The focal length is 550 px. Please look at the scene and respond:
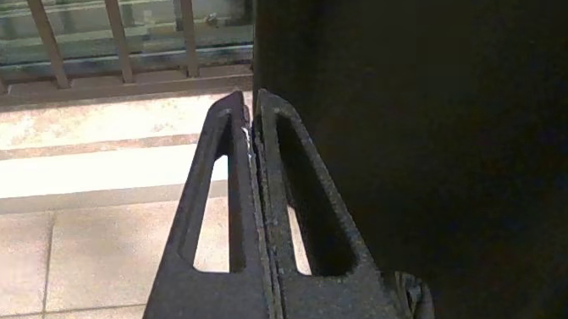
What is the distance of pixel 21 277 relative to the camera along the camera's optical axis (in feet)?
3.69

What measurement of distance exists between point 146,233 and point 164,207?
7.5 centimetres

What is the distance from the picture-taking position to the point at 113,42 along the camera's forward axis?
0.99m

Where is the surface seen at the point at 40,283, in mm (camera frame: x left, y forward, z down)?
(516, 1124, 265)

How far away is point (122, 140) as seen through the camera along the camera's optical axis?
1023mm

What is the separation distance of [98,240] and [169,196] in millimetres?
185

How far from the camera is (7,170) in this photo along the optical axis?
108.3cm

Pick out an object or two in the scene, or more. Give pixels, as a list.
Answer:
- garment [504,75]

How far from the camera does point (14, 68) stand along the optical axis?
3.252ft

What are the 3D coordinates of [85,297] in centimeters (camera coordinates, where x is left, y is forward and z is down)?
(41.4, 111.9, 28.7)

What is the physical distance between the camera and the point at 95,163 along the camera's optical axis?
3.642 feet

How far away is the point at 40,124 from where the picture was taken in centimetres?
102.0

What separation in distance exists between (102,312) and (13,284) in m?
0.21

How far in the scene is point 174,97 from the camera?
3.517 feet

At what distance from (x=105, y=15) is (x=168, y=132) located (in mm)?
245
